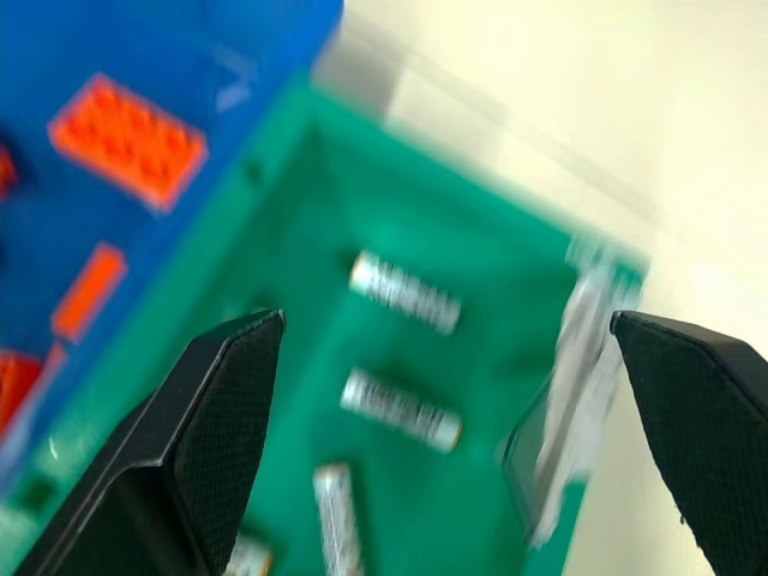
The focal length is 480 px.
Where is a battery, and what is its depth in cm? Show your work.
Position in the image: (366, 396)
Opposite edges: (344, 385), (459, 435)
Span in the image = sqrt((459 - 344)^2 + (435 - 385)^2) = 125 px
Physical span ≈ 5.1 cm
Distance = focal length * physical span / span in the image = 480 * 5.1 / 125 = 19.6 cm
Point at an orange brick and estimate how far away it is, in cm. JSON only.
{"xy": [111, 131], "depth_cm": 18.1}
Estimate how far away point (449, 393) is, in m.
0.199
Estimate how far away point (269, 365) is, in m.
0.091
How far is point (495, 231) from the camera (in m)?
0.159
